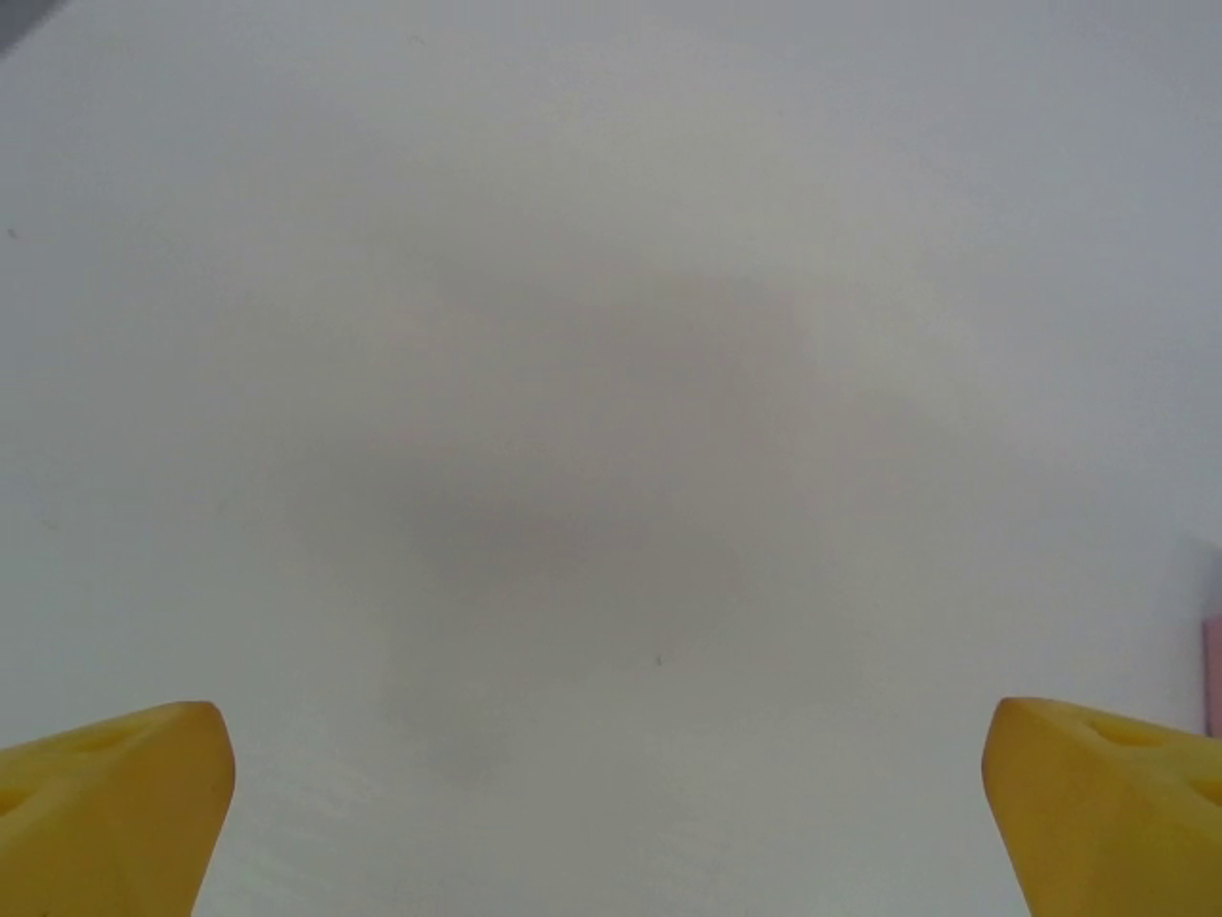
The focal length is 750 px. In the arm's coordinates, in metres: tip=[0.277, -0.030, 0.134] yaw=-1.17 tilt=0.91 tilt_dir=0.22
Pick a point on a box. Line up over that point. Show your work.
Box: at (1213, 669)
Spot straight below the gripper: (517, 770)
Error right in the image: about 0.232 m
Error up in the image: about 0.034 m
Image right, in the arm's axes = (cos(yaw), sin(yaw)) = (cos(-1.17), sin(-1.17)) = (0.390, -0.921)
Image up, in the arm's axes = (-sin(yaw), cos(yaw)) = (0.921, 0.390)
Move = error right * image right + error up * image up = 0.232 * (0.390, -0.921) + 0.034 * (0.921, 0.390) = (0.122, -0.200) m
Goal = tip + move = (0.277, -0.030) + (0.122, -0.200) = (0.399, -0.230) m
Length of the move = sqrt(0.122^2 + (-0.200)^2) = 0.234 m
Already lined up (within 0.02 m)? 0.234 >= 0.02, so no
